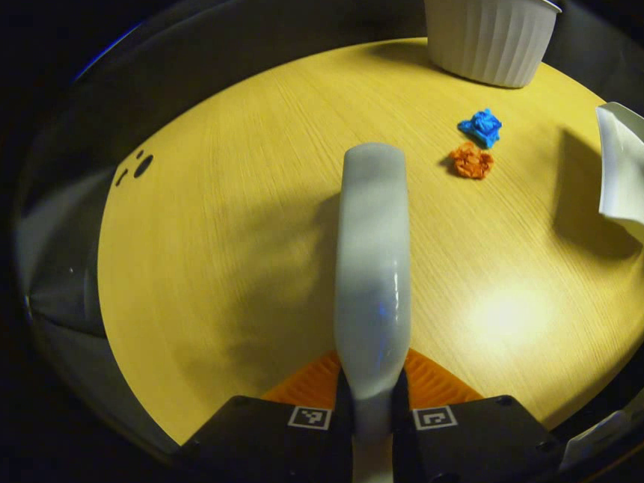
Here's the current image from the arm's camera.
orange paper scrap pixel	[472, 161]
blue paper scrap (x, y)	[480, 128]
which nearer the point at [491, 345] vs the desk at [227, 229]	point at [491, 345]
camera depth of the point at [236, 288] (inches)	7
distance from camera to the point at [550, 319] (inches)	4
